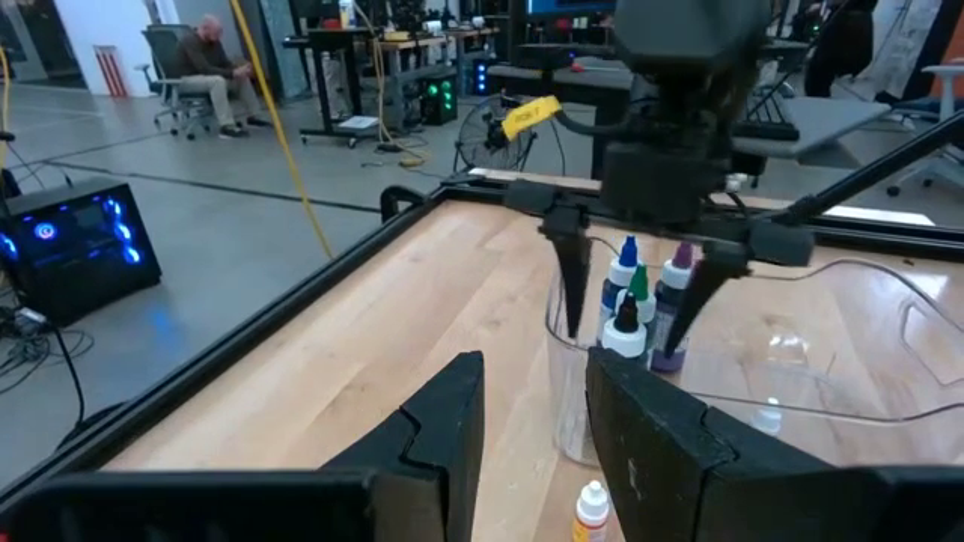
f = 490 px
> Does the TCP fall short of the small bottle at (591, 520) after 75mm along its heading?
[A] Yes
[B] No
A
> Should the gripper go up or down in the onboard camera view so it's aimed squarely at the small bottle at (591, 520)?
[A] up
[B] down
B
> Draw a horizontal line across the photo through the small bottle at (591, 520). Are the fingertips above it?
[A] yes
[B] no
A
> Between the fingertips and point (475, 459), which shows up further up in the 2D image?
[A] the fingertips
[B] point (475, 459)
A
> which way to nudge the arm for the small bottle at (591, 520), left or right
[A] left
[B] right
B
